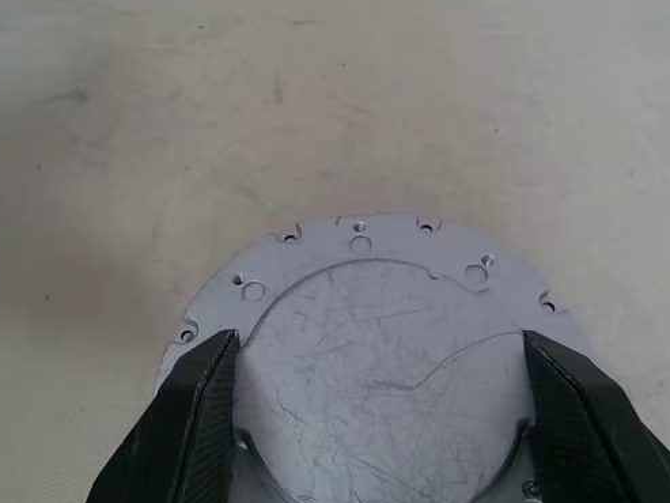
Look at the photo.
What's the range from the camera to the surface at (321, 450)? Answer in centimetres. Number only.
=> 9.2
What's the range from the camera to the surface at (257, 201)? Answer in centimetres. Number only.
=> 17.2
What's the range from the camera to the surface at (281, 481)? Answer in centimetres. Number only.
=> 8.9
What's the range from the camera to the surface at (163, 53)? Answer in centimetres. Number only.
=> 21.1
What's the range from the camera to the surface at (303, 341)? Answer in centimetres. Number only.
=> 10.4
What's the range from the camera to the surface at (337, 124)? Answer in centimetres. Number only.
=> 18.9
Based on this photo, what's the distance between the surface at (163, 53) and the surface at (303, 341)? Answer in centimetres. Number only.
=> 15.7
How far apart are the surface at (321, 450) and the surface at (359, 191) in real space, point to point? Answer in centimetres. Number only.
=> 9.9
